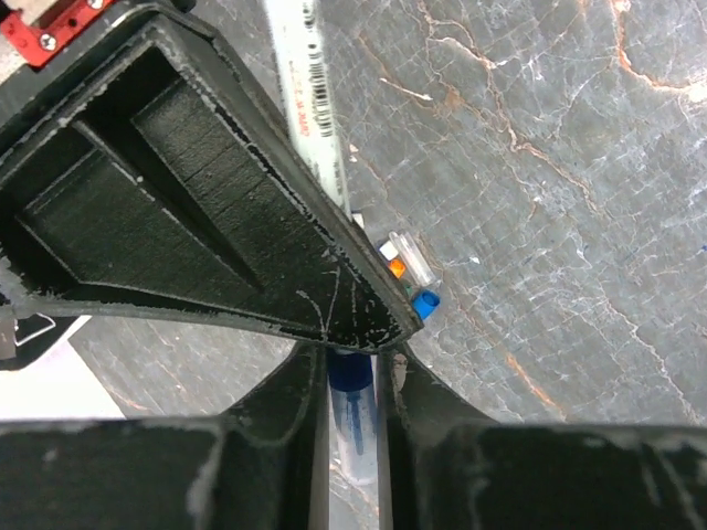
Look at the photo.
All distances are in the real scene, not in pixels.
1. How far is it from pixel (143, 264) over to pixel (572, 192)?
It's about 0.246 m.
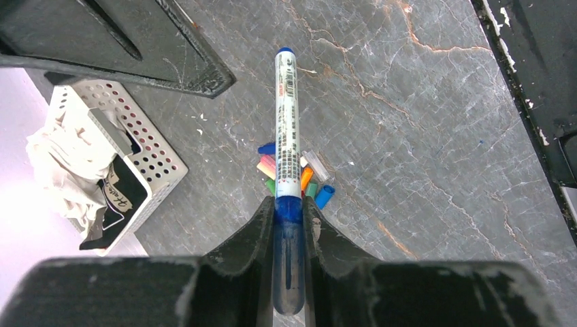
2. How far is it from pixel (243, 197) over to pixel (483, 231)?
It's about 0.305 m.
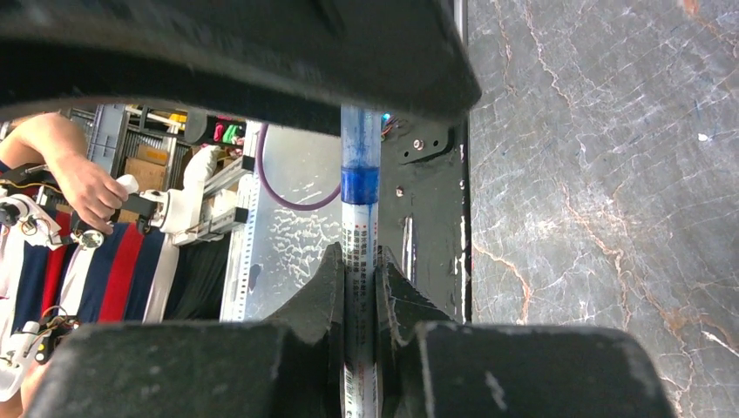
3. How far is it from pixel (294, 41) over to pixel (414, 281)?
It's about 0.323 m.
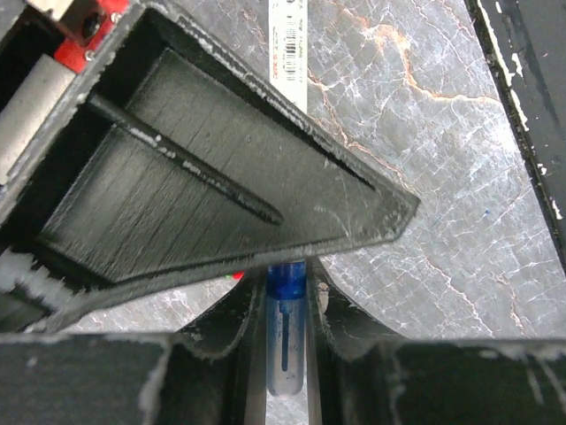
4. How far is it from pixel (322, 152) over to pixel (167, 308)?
It's about 0.406 m.
